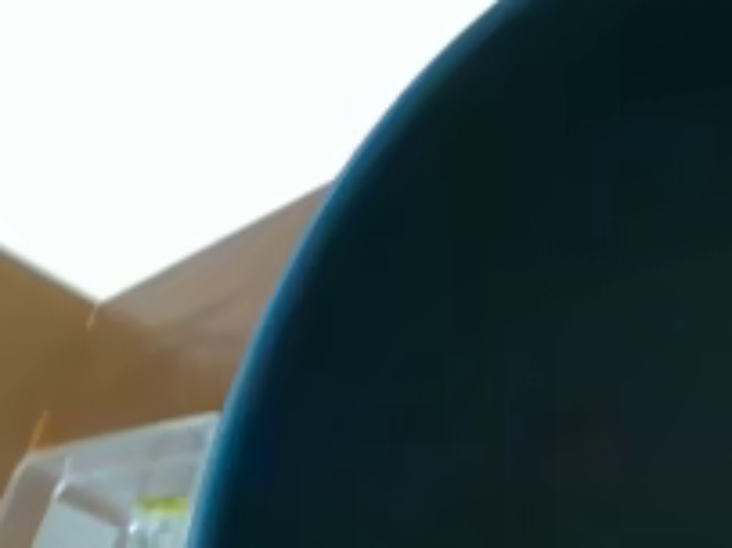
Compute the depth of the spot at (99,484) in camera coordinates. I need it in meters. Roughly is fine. 0.82
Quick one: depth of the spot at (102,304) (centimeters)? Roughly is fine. 128
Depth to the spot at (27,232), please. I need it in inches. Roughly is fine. 46
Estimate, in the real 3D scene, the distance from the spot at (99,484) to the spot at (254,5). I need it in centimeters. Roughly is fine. 35
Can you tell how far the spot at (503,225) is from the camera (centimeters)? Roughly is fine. 14
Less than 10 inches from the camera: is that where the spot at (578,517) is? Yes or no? Yes.
